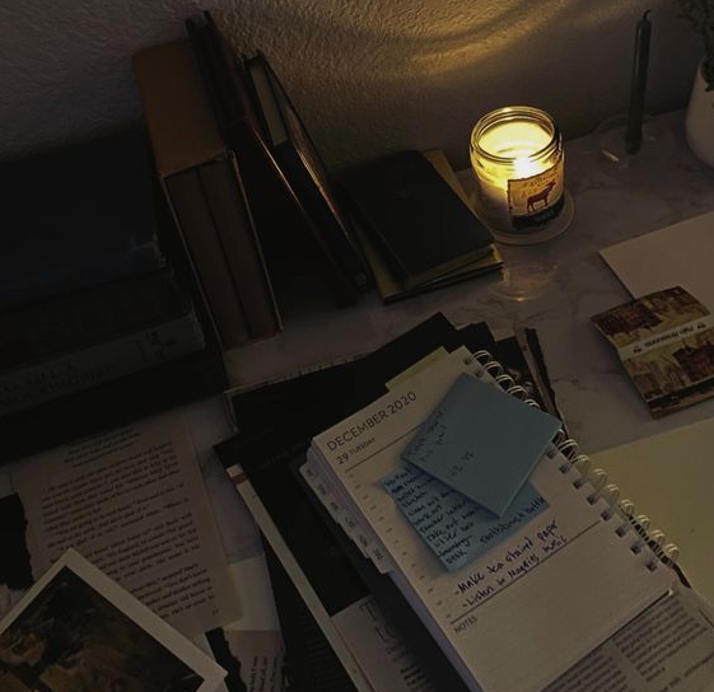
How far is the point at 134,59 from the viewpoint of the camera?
2.89ft

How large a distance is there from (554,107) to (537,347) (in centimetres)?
33

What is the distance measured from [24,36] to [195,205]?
23cm

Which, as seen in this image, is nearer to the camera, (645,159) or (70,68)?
(70,68)

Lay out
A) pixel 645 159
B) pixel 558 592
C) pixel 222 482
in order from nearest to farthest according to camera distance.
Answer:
1. pixel 558 592
2. pixel 222 482
3. pixel 645 159

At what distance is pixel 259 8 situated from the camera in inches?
35.2

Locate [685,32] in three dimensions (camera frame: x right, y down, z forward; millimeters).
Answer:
(360, -345, 1057)

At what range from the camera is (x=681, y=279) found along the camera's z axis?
94cm

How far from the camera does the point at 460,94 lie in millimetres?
1038

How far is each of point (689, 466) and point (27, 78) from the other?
70 centimetres

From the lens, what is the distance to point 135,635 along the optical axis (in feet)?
2.50

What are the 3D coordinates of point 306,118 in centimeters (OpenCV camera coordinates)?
(-6, -24, 102)

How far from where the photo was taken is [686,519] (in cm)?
79

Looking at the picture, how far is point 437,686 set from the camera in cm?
71

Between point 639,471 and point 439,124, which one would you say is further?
point 439,124

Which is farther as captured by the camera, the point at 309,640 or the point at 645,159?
the point at 645,159

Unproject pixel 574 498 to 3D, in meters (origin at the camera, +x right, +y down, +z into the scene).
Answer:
(0.18, 0.12, 0.77)

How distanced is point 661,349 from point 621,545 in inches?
8.7

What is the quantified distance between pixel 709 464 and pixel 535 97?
464mm

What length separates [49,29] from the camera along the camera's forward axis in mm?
857

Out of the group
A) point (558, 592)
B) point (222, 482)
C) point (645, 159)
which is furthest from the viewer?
point (645, 159)

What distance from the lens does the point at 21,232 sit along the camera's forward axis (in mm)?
842

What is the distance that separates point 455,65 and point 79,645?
682 millimetres
